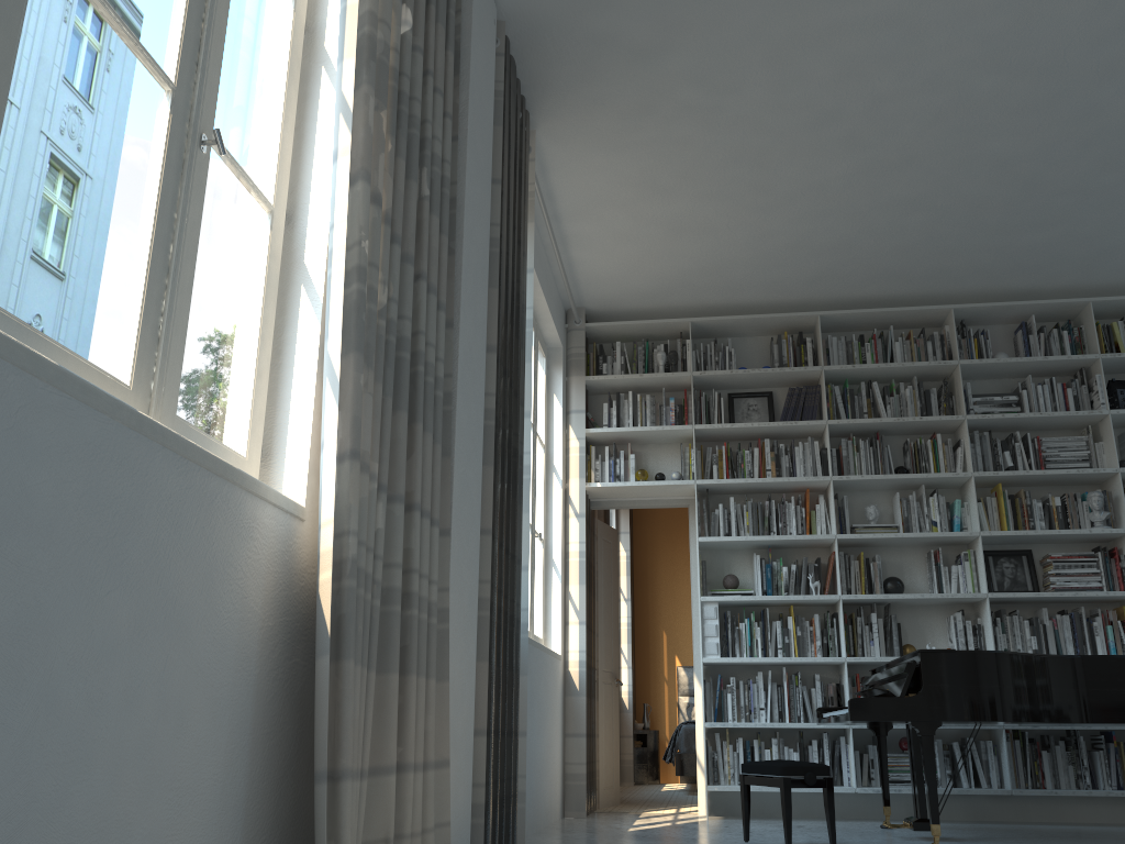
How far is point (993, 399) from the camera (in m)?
6.263
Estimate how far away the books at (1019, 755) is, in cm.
563.8
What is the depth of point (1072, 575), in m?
5.886
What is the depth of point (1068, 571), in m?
5.897
